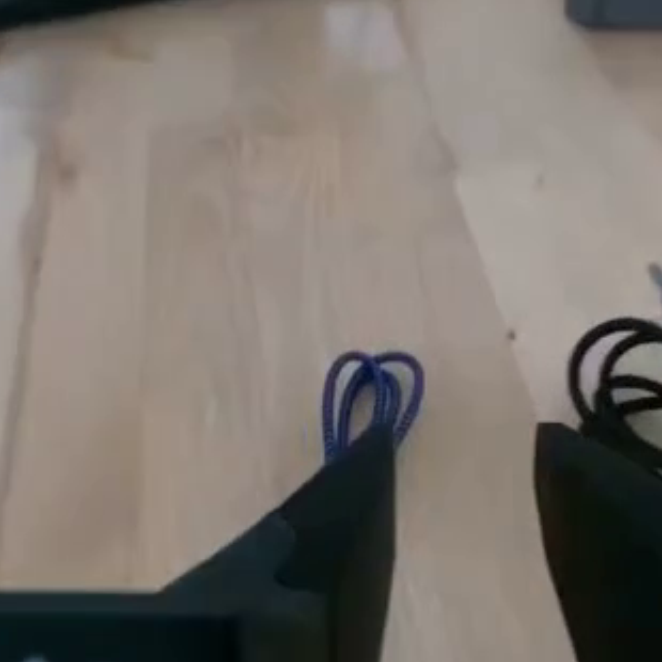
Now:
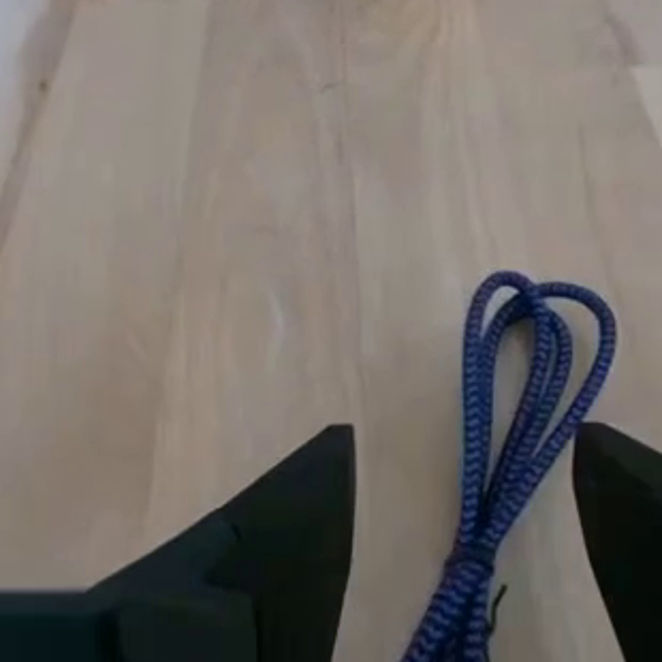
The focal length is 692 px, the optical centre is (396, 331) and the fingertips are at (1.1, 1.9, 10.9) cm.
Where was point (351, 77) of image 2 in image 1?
[250, 219]
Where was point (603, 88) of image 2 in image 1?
[431, 195]
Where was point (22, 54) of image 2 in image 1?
[19, 240]
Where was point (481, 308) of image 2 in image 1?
[334, 379]
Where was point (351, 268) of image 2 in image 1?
[256, 360]
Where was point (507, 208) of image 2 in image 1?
[360, 297]
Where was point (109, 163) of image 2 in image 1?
[89, 315]
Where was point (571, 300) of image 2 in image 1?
[398, 362]
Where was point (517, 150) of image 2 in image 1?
[368, 254]
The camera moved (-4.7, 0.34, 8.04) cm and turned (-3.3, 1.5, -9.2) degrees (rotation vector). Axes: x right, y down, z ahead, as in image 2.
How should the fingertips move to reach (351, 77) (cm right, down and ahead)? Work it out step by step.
Match in image 1: (250, 219)
Lens distortion: small
With the camera's turn undone = (250, 219) rotated by (3.3, -1.5, 9.2) degrees = (253, 153)
Parallax in x = 253 − 351 = -98 px
Pixels from centre = 253 − 396 = -143 px
Depth = (focal length × move right − pixels from centre × move ahead) ÷ parallax = (692 × (-4.7) − (-143) × 8.04) ÷ (-98) = (-3252.4 − (-1149.72)) ÷ (-98) = -2102.68 ÷ (-98) = 21.5 cm
Right of the camera = (x − centre x) × depth ÷ focal length = (351 − 396) × 21.5 ÷ 692 = -1.4 cm
Down from the camera = (y − centre y) × depth ÷ focal length = (77 − 331) × 21.5 ÷ 692 = -7.9 cm
Offset = (right, down, depth) − fingertips = (-1.4, -7.9, 21.5) − (1.1, 1.9, 10.9) = (-2.5, -9.8, 10.6) cm
Between the fingers? no
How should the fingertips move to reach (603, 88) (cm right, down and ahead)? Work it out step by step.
Match in image 1: (431, 195)
Lens distortion: small
With the camera's turn undone = (431, 195) rotated by (3.3, -1.5, 9.2) degrees = (438, 159)
Parallax in x = 438 − 603 = -165 px
Pixels from centre = 438 − 396 = 42 px
Depth = (focal length × move right − pixels from centre × move ahead) ÷ parallax = (692 × (-4.7) − 42 × 8.04) ÷ (-165) = (-3252.4 − 337.68) ÷ (-165) = -3590.08 ÷ (-165) = 21.8 cm
Right of the camera = (x − centre x) × depth ÷ focal length = (603 − 396) × 21.8 ÷ 692 = 6.5 cm
Down from the camera = (y − centre y) × depth ÷ focal length = (88 − 331) × 21.8 ÷ 692 = -7.7 cm
Offset = (right, down, depth) − fingertips = (6.5, -7.7, 21.8) − (1.1, 1.9, 10.9) = (5.4, -9.6, 10.9) cm
Between the fingers? no
